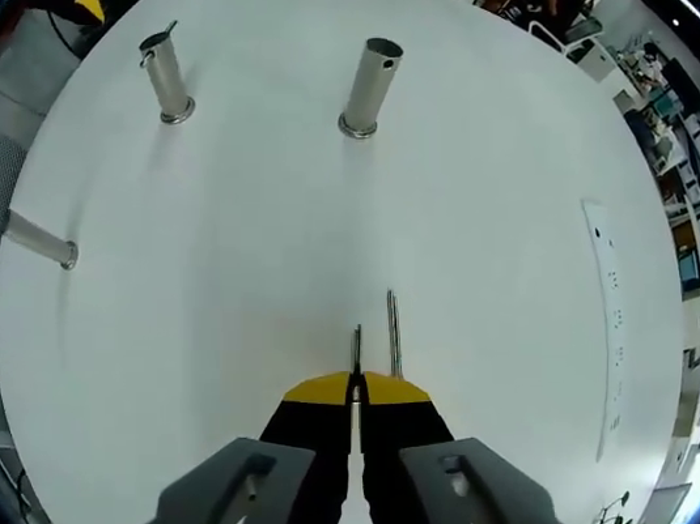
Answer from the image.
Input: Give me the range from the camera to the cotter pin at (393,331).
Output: 5.5 inches
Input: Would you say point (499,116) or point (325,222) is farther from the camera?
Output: point (499,116)
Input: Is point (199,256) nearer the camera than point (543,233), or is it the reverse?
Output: point (199,256)
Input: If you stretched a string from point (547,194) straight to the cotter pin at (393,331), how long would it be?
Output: 7.5 inches
